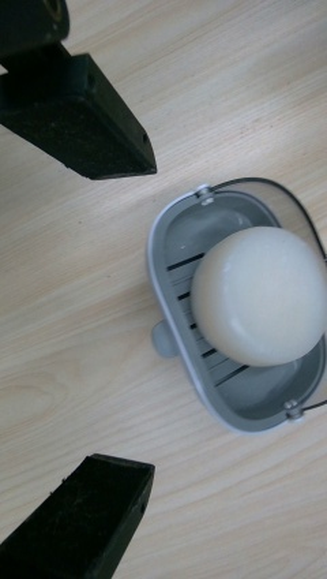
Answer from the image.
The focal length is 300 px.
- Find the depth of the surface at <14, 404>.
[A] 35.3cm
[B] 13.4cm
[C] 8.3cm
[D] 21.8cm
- D
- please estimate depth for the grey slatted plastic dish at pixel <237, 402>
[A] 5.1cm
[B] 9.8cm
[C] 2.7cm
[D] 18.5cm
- D
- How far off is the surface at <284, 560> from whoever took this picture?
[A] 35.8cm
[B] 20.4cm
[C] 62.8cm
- B
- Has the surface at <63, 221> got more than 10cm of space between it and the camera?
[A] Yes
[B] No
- A
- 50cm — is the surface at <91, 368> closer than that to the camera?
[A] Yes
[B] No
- A
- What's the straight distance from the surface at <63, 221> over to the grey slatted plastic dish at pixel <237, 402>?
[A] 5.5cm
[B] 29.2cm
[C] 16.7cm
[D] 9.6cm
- C
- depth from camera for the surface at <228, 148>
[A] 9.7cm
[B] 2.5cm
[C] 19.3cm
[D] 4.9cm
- C
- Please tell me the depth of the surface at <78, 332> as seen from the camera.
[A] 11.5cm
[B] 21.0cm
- B
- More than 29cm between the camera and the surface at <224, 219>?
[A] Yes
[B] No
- B
